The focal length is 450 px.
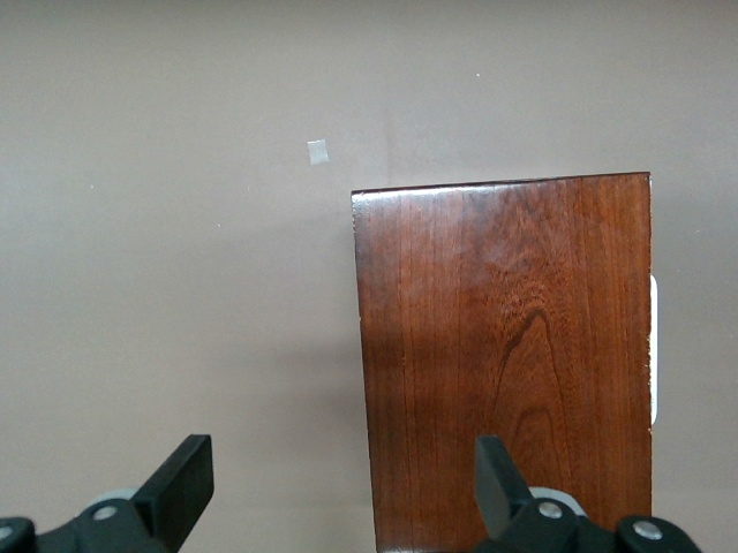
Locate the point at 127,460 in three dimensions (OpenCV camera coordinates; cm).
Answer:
(-35.7, 26.1, 64.5)

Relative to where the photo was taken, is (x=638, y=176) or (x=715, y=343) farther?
(x=715, y=343)

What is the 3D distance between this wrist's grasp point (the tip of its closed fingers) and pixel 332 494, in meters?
0.54

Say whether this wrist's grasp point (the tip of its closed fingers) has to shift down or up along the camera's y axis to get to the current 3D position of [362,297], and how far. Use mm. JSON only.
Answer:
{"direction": "up", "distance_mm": 48}

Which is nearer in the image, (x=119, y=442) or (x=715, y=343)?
(x=715, y=343)

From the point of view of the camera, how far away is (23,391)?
641 millimetres

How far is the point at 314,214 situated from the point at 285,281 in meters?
0.10

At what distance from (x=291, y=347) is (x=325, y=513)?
249mm

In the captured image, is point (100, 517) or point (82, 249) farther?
point (82, 249)

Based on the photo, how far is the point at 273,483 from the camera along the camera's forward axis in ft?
2.10

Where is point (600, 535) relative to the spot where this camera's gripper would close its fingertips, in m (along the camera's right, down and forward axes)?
(0.063, -0.004, -0.062)

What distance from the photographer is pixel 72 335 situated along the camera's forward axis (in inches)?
24.81

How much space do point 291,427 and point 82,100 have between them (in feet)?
1.74

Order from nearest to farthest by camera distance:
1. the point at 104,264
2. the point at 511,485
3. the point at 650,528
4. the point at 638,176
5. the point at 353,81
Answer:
the point at 650,528 → the point at 511,485 → the point at 638,176 → the point at 353,81 → the point at 104,264

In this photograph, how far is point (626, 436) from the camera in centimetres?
39.9

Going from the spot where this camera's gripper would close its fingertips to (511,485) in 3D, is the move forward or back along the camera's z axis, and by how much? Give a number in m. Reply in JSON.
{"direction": "back", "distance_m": 0.047}

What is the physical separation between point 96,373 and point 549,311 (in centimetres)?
61.1

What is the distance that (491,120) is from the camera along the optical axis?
0.58 metres

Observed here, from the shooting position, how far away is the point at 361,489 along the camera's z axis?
636 mm

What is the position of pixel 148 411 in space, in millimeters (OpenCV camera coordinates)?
(-322, 187, 637)

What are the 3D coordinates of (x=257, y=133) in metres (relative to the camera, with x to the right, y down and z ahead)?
(-0.152, -0.197, 0.591)

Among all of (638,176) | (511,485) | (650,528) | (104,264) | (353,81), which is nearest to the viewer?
(650,528)

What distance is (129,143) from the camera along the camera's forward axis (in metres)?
0.60

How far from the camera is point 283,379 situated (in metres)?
0.62

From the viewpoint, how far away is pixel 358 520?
641 mm

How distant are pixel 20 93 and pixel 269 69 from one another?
0.34 meters

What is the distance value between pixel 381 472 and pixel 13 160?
638 millimetres
